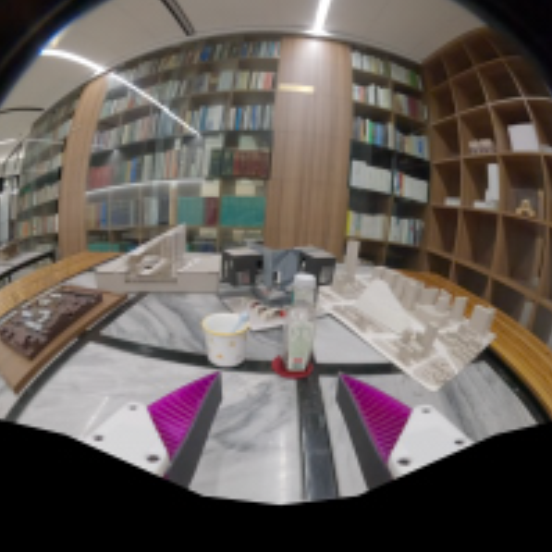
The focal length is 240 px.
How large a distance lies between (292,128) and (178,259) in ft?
5.911

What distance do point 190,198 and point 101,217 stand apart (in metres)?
1.230

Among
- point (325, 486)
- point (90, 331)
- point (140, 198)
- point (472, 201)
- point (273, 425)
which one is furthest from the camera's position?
point (140, 198)

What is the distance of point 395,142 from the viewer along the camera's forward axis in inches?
78.92

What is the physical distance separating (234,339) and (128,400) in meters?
0.251

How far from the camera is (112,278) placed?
0.809 m

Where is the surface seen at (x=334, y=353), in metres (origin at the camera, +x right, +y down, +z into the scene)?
(0.144, 0.192, 0.568)

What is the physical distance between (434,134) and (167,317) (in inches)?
115.20

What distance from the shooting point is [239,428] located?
1.100 feet

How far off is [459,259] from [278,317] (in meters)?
1.933

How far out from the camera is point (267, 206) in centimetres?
220.5

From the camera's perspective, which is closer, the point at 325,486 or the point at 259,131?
the point at 325,486

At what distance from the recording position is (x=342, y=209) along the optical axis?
2200mm

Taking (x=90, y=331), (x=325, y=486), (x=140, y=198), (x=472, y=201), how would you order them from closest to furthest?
1. (x=325, y=486)
2. (x=90, y=331)
3. (x=472, y=201)
4. (x=140, y=198)

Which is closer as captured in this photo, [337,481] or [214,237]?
[337,481]

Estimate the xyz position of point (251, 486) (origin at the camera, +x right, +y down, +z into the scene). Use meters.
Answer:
(-0.035, 0.279, 0.227)

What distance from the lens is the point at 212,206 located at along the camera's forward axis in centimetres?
224.9

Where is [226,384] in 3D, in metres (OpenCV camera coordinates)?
(-0.100, 0.212, 0.439)

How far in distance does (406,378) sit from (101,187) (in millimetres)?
3203

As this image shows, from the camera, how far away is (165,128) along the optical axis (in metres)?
1.998

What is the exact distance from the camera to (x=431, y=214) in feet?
7.083

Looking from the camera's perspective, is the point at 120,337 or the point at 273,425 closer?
the point at 273,425

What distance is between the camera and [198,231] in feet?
8.431
